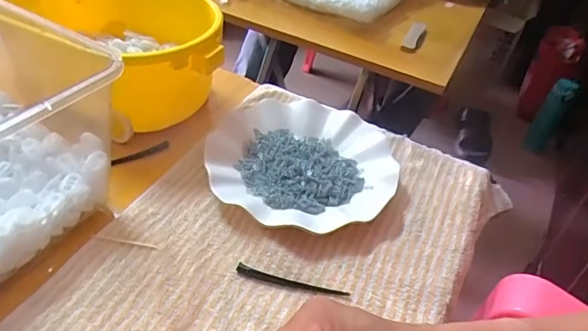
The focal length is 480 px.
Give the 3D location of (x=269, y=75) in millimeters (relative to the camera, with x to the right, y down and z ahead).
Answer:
(-63, -232, 1248)

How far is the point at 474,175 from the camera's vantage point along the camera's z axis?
0.511 metres

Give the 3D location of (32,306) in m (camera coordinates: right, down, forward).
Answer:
(-0.188, 0.101, 0.347)

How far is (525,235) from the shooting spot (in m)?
1.282

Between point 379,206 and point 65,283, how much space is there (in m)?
0.263

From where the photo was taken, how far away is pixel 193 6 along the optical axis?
54.4 centimetres

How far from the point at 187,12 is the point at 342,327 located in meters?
0.414

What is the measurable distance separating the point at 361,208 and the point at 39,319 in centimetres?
26.8

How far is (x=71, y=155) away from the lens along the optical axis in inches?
15.94

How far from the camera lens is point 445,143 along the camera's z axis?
138.3 centimetres

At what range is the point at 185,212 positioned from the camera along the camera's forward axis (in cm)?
42.8

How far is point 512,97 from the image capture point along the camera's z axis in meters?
1.615

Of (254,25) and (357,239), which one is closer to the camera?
(357,239)

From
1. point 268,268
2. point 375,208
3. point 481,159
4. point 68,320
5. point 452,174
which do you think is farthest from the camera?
point 481,159

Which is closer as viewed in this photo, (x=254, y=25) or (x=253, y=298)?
(x=253, y=298)

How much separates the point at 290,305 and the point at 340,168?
0.159 m

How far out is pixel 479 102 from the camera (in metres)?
1.629

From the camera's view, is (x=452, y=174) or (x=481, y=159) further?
(x=481, y=159)

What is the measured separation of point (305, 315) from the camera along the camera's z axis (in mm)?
278

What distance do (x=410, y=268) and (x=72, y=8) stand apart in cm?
47.9

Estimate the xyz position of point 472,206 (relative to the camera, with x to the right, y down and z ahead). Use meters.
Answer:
(0.176, 0.041, 0.476)

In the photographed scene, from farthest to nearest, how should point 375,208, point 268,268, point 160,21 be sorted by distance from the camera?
1. point 160,21
2. point 375,208
3. point 268,268
